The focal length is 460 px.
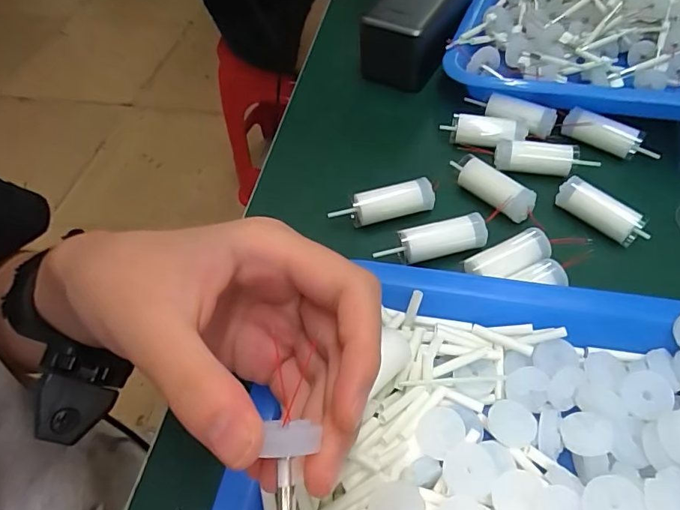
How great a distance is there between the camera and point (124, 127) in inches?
65.51

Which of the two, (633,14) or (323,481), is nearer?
(323,481)

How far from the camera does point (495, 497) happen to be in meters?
0.174

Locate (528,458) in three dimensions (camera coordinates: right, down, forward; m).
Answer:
(0.082, 0.088, 0.190)

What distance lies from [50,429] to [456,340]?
196 millimetres

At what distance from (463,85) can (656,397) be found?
24.0 centimetres

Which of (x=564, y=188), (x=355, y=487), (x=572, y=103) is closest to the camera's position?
(x=355, y=487)

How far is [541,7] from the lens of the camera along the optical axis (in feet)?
1.202

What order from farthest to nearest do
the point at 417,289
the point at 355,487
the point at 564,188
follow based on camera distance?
the point at 564,188 > the point at 417,289 > the point at 355,487

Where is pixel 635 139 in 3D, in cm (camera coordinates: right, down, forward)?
(20.3, -7.9, 29.8)

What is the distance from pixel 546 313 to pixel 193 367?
0.547 ft

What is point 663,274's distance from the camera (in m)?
0.261

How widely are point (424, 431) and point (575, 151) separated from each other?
0.702ft

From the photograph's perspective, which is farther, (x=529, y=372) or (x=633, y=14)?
(x=633, y=14)

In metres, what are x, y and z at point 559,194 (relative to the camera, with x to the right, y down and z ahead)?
(0.141, -0.038, 0.282)

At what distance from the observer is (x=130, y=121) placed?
165.9cm

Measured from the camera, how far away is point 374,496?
0.579 feet

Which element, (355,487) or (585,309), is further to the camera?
(585,309)

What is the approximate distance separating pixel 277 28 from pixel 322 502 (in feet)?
2.410

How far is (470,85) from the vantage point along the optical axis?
0.330 metres

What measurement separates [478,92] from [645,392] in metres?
0.231

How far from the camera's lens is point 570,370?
20.1 cm

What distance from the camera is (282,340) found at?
17.6cm
